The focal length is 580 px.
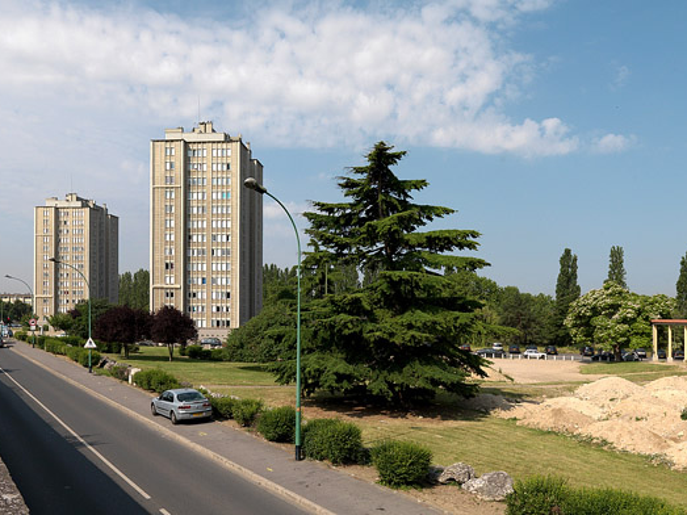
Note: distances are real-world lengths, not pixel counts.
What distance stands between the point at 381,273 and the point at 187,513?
15615 millimetres

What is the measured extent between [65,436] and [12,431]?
2.34 m

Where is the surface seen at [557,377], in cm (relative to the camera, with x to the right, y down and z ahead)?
(2044, 1148, 5606)

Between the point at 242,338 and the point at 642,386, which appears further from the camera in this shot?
the point at 242,338

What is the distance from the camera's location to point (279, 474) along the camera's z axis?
17130 mm

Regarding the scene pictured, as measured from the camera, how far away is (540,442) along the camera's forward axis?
2489 centimetres

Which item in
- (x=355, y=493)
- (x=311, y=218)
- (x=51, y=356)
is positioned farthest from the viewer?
(x=51, y=356)

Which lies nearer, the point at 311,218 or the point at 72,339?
the point at 311,218

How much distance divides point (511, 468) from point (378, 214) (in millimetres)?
14967

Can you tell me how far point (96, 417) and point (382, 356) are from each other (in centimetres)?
1350

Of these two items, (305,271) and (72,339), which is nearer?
(305,271)

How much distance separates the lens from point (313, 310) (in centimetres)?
2803

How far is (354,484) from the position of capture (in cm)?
1613

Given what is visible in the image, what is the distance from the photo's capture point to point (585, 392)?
4116 centimetres

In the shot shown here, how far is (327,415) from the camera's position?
28.1m

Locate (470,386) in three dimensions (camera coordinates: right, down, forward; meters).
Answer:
(6.26, 6.36, 28.78)

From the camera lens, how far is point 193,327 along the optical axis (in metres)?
67.2

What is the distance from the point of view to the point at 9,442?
20.6 m

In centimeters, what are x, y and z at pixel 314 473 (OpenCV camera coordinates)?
(-86, 639, 1726)

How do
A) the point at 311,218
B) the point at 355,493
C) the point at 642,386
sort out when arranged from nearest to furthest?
the point at 355,493 → the point at 311,218 → the point at 642,386

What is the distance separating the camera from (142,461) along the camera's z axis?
18.5 meters

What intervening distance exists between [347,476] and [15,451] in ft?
37.1

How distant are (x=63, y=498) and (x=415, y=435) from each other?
13.9 metres
